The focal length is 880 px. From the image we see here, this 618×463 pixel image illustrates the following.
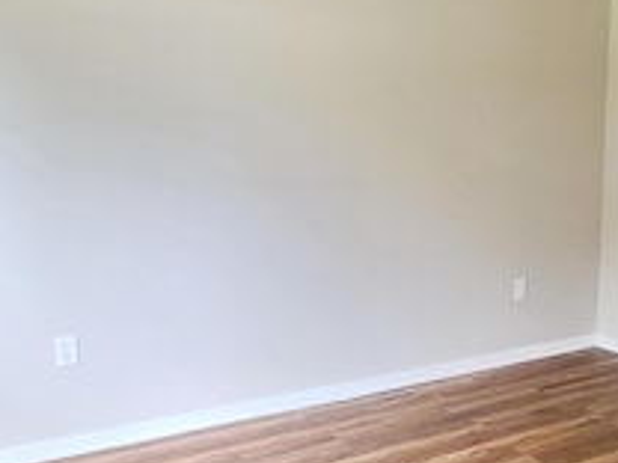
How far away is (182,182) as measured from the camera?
342cm

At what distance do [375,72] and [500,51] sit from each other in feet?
2.28

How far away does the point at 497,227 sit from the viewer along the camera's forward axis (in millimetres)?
4178

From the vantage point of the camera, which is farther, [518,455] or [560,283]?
[560,283]

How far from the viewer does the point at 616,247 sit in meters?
4.44

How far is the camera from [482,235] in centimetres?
414

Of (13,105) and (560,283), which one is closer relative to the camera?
(13,105)

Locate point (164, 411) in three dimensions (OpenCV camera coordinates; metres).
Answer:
(-0.52, 0.69, 3.52)

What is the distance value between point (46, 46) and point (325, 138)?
107 centimetres

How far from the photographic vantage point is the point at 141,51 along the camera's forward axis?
3283 millimetres

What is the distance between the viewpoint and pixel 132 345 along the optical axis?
342 cm

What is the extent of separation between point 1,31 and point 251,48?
2.75ft

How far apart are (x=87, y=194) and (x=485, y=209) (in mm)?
1793

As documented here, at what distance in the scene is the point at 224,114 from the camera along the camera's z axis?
11.3 ft

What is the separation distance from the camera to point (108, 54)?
3.23 metres

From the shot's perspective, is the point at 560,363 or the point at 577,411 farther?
the point at 560,363

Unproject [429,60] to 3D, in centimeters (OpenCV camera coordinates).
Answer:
(54, -75, 386)

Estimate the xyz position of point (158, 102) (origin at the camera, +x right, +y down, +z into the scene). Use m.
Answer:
(-0.50, -0.45, 3.34)

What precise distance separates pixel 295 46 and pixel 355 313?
114 centimetres

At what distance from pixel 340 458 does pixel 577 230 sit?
196 centimetres

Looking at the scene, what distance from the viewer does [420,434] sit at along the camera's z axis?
341 centimetres
